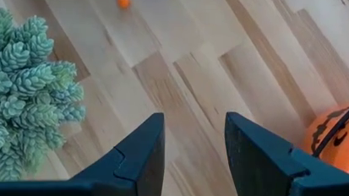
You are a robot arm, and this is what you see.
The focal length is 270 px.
<question>Along the viewing direction, how far away is the surface at (214,133)?</question>
<answer>32.3 cm</answer>
<question>Along the viewing direction, how far away is the tiny orange sweet seen at (123,1)?</question>
<answer>31.0 cm</answer>
<question>Along the viewing direction, how far away is the surface at (151,147)?</question>
<answer>7.5 cm</answer>
<question>Along the viewing direction, how far away is the surface at (9,65)?</question>
<answer>20.6 cm</answer>
<question>Along the viewing direction, how far away is the surface at (193,113)?</question>
<answer>32.2 cm</answer>
<question>Along the viewing direction, how far away is the surface at (123,164)?</question>
<answer>6.6 cm</answer>
<question>Report the depth value at the surface at (333,115).</question>
<answer>26.7 cm</answer>
<question>Tell me the distance from the viewpoint to the surface at (108,132).</question>
<answer>32.8 cm</answer>
